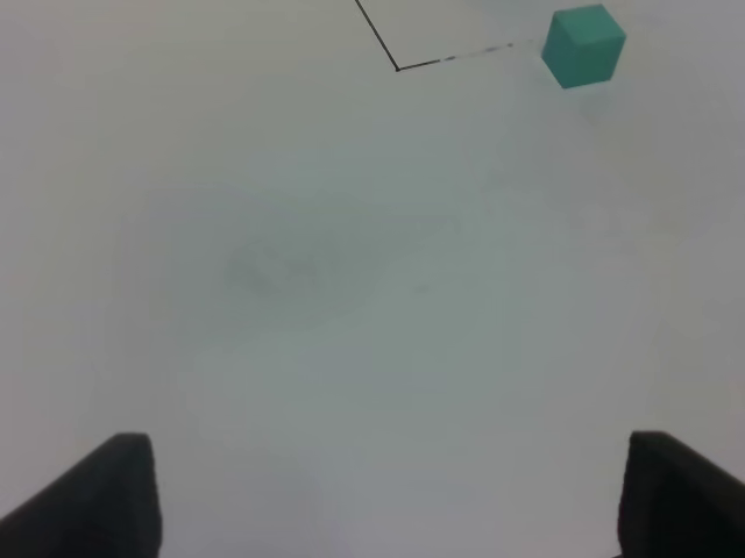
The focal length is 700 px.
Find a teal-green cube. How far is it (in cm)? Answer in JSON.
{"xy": [586, 40], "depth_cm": 51.6}
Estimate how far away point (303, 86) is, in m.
0.53
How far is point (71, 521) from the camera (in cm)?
8.7
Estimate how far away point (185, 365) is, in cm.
38.7
